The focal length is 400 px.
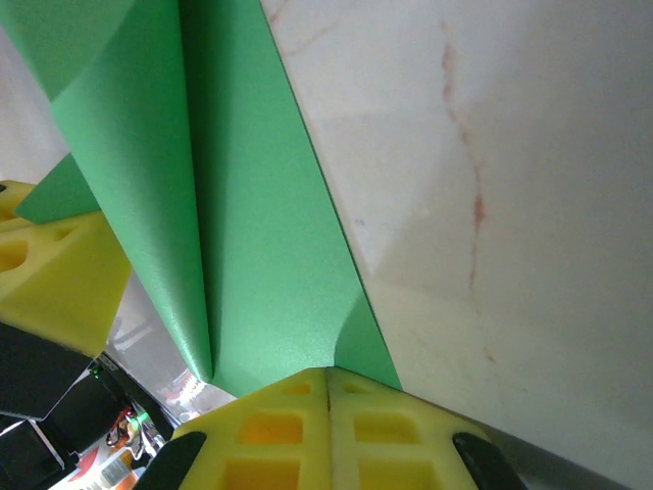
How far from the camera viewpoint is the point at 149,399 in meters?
0.369

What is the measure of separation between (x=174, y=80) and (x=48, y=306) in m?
0.070

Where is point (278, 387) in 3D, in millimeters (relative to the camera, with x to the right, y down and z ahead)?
(-9, 28, 80)

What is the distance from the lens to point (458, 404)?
0.067 meters

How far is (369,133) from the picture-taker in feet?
0.168

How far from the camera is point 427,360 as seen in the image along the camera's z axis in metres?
0.067

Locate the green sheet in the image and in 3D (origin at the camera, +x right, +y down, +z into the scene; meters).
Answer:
(255, 234), at (-0.014, -0.002, 0.081)

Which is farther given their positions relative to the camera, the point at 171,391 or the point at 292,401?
the point at 171,391

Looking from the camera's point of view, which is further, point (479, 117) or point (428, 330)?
point (428, 330)

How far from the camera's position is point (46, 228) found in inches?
4.23

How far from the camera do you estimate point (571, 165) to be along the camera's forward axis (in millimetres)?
38

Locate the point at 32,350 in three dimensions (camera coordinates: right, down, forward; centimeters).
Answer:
(-7.6, 2.7, 10.3)

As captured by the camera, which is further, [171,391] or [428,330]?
[171,391]

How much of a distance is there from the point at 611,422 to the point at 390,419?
0.112ft

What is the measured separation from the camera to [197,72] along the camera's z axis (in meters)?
0.067

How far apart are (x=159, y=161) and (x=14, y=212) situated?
0.067m

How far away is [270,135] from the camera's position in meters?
0.064

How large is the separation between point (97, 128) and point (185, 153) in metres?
0.015
